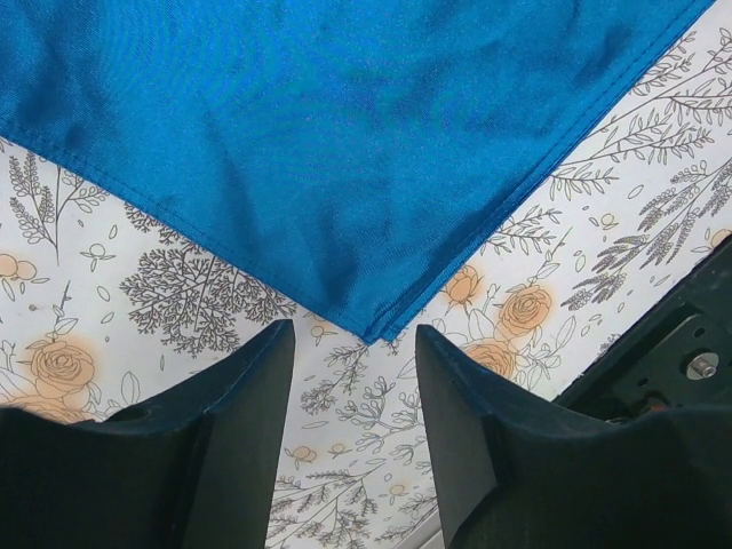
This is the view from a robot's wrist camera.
[request] Which one is deeper in the image, the surface at (456, 310) or the surface at (86, 170)? Reply in plain English.
[reply] I think the surface at (456, 310).
[request] Tell me how far into the scene the surface at (683, 304) sits, measured from the camera. Reply in plain English.
[reply] The camera is 23.7 cm from the surface at (683, 304).
[request] Give me the difference in range between the surface at (357, 249) and the surface at (442, 60), the first being farther. Reply in plain English.
[reply] That's about 2.9 cm.
[request] Depth estimate for the surface at (246, 491), please. Reply in plain English.
[reply] It's 8.9 cm away.
[request] Looking at this photo, what's the depth of the surface at (414, 527)? Reply in plain English.
[reply] Approximately 29.5 cm.
[request] Measure the straight-line distance from the surface at (442, 60) to the surface at (414, 527). Reply in plain English.
[reply] approx 27.8 cm
